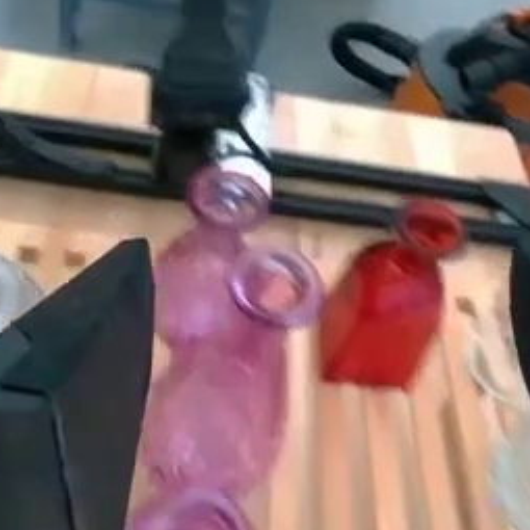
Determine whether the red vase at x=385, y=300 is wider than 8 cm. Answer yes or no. No.
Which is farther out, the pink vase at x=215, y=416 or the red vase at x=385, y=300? The red vase.
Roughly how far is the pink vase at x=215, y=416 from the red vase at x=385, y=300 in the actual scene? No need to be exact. 10 cm.
